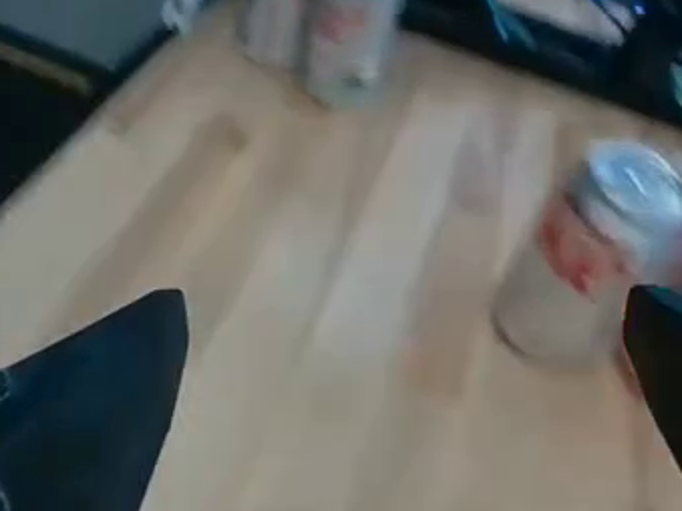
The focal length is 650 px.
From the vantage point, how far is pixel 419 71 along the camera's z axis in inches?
21.09

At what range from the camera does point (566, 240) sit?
0.311m

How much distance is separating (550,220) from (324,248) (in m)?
0.138

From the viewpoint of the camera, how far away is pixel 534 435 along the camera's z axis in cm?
34.7

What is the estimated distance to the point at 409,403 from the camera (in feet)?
1.135

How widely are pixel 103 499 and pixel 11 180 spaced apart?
352mm

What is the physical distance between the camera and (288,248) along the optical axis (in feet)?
1.293

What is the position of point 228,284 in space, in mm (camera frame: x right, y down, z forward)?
(-63, 16, 371)

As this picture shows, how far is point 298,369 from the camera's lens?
0.346 meters

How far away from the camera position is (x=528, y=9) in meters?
0.642

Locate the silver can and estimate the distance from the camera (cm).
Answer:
[596, 246], 30.0 cm

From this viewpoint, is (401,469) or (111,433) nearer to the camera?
(111,433)

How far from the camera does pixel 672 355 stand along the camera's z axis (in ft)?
0.329

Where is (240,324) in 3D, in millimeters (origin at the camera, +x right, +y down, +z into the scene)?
(-53, 37, 356)

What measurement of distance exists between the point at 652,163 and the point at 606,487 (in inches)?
6.50

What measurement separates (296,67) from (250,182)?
0.125 metres

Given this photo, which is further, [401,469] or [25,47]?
[25,47]

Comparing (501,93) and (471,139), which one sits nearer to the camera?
(471,139)
